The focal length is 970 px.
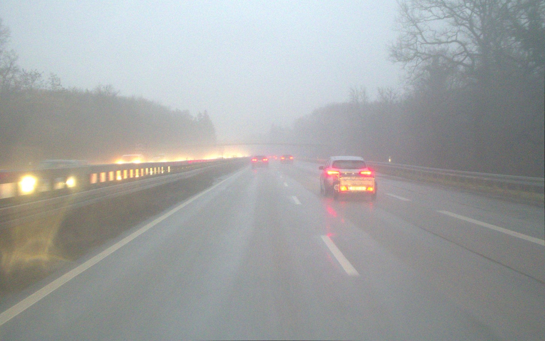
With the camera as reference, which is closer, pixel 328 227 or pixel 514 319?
pixel 514 319

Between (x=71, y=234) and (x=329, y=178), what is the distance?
1641cm

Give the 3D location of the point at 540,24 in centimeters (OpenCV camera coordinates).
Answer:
(1633, -858, 5882)

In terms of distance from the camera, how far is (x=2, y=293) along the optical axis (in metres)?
10.5

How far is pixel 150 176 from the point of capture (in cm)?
3235

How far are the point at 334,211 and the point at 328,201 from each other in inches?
16.5

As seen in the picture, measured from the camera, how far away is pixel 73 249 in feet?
49.7

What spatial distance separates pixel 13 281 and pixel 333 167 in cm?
2142

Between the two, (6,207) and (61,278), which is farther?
(6,207)

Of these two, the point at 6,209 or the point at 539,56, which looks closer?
the point at 6,209

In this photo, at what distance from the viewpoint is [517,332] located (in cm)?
860

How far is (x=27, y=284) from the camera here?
1088cm

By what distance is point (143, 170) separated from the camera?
30807 millimetres

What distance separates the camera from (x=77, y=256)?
1402 cm

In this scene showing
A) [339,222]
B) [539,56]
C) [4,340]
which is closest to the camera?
[4,340]

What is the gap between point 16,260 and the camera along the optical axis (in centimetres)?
1249

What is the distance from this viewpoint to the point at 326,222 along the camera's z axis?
31854mm

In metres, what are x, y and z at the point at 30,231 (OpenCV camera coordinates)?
(-3.97, 1.06, 16.09)

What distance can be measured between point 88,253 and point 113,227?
14.3ft

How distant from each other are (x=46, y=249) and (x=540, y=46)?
4974 cm

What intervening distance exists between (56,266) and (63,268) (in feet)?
0.90

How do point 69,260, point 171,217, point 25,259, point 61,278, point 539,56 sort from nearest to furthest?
point 61,278 < point 25,259 < point 69,260 < point 171,217 < point 539,56

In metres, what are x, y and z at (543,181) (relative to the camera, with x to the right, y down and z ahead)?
(8.68, 0.44, 30.98)
